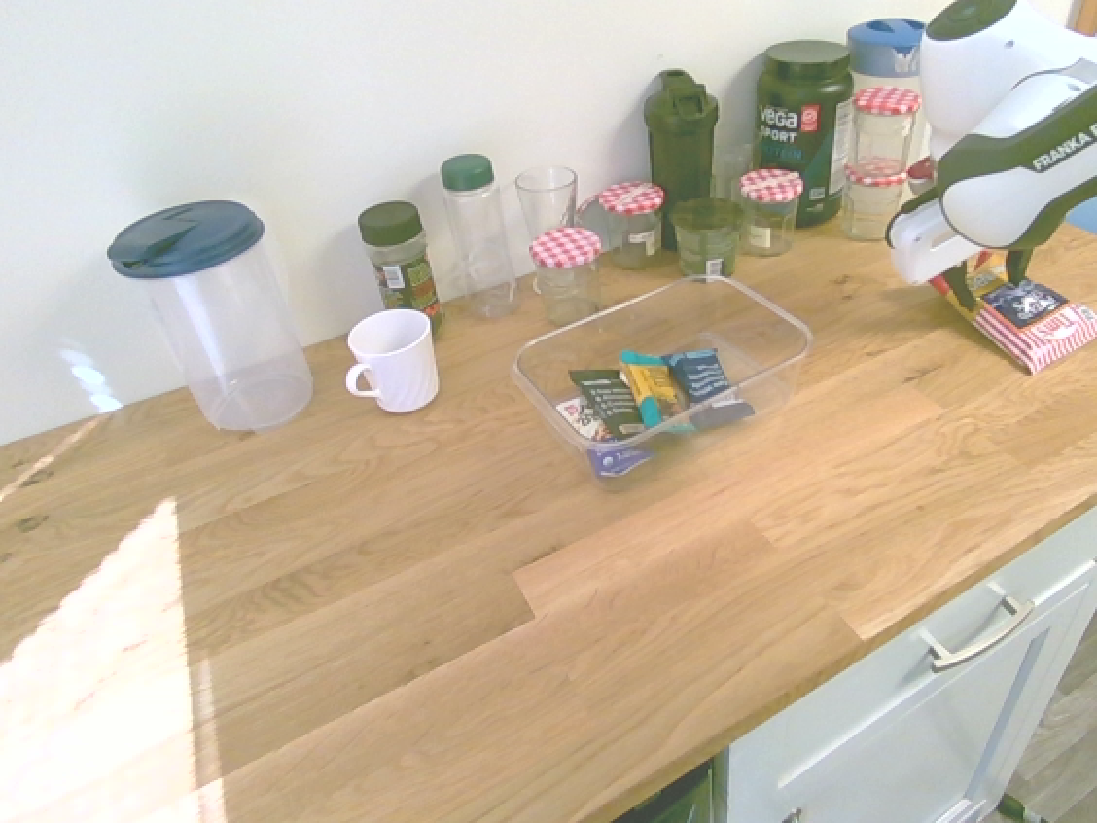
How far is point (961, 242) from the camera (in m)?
0.747
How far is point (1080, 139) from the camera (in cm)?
47.3
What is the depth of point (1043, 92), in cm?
55.5
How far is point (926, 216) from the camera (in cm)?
72.2
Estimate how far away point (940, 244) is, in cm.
74.1
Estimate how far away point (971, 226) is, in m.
0.575
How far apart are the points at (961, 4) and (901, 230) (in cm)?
20.1
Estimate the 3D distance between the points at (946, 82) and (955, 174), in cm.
10.0
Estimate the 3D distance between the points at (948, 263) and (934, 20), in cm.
24.1
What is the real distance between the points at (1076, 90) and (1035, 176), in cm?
8.9
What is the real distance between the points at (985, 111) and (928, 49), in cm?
6.8
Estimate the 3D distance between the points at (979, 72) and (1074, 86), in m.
0.072
